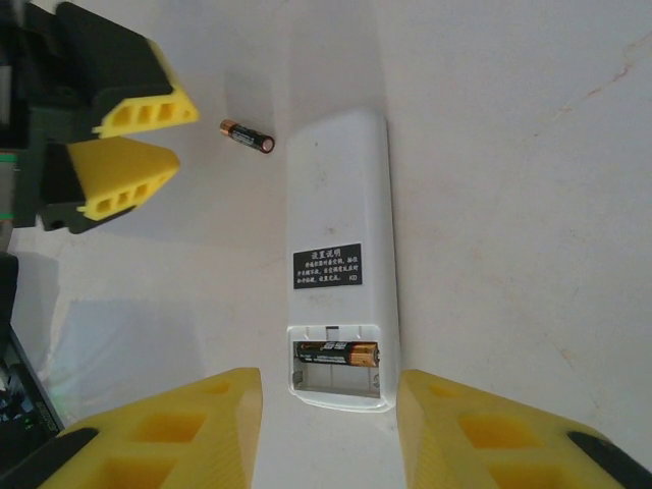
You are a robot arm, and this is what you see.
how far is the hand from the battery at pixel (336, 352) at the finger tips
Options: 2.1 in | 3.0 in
3.0 in
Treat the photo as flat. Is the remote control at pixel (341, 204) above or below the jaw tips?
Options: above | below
above
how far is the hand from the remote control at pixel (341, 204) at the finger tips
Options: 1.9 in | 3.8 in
3.8 in
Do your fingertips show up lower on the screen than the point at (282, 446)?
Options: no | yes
no
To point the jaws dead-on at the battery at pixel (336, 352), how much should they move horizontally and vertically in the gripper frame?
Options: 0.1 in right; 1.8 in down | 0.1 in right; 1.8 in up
0.1 in right; 1.8 in down
